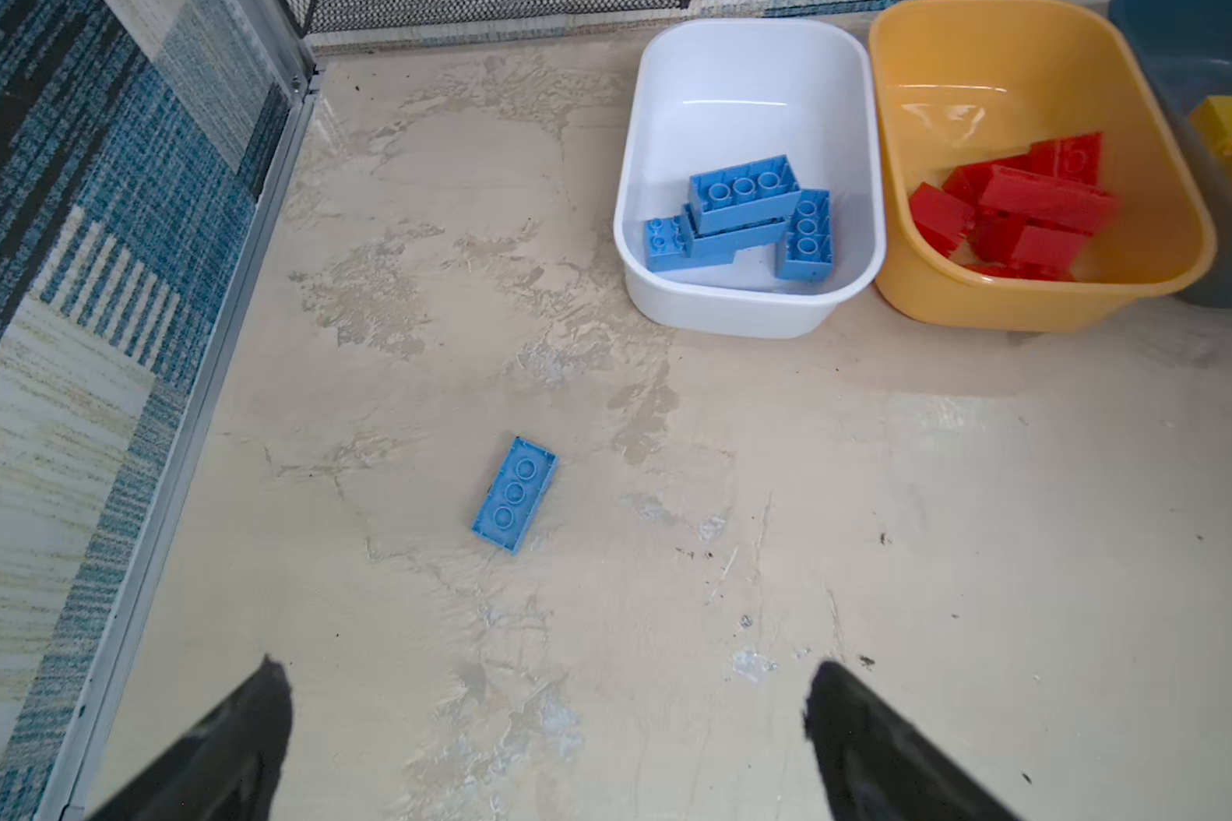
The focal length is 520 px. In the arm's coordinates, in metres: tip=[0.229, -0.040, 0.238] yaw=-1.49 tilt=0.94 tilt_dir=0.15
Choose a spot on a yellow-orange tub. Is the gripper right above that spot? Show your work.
Yellow-orange tub: pixel (1002, 302)
Spot straight below the gripper: (583, 674)
Error right in the picture ≈ 0.256 m
Error up in the picture ≈ 0.180 m
Picture right, in the arm's axes = (cos(yaw), sin(yaw)) = (cos(-1.49), sin(-1.49)) = (0.081, -0.997)
Picture up, in the arm's axes = (-sin(yaw), cos(yaw)) = (0.997, 0.081)
Move = error right × picture right + error up × picture up = 0.256 × (0.081, -0.997) + 0.180 × (0.997, 0.081) = (0.200, -0.241) m
New position = tip + move = (0.229, -0.040) + (0.200, -0.241) = (0.429, -0.281) m
Distance to move = √(0.200² + (-0.241)²) = 0.313 m
Lined up (within 0.02 m)? 0.313 ≥ 0.02, so no
